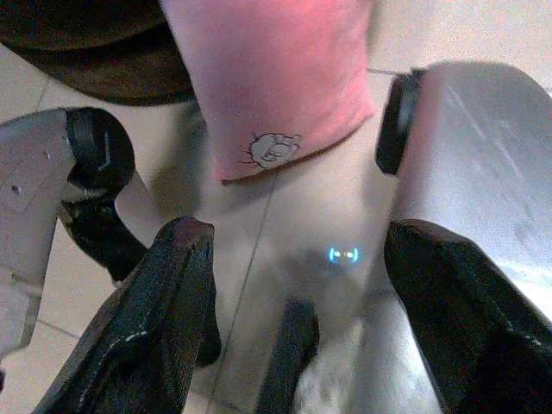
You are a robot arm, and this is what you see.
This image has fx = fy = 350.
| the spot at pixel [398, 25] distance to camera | 54.6 centimetres |
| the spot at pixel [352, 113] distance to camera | 49.5 centimetres |
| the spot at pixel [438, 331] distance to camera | 7.6 centimetres |
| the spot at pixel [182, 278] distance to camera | 7.0 centimetres |
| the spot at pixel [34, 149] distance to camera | 26.8 centimetres |
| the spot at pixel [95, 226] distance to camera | 35.8 centimetres |
